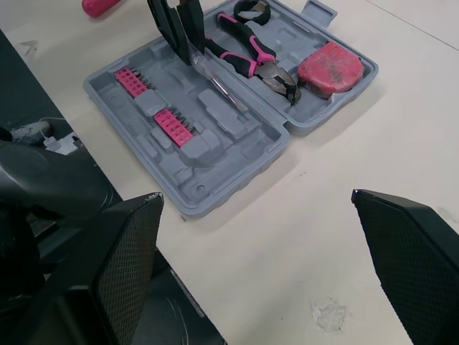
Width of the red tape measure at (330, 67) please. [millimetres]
About 63 millimetres
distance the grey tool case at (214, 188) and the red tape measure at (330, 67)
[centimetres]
About 17 centimetres
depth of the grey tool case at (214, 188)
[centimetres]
About 24 centimetres
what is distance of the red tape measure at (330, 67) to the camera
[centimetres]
About 29 centimetres
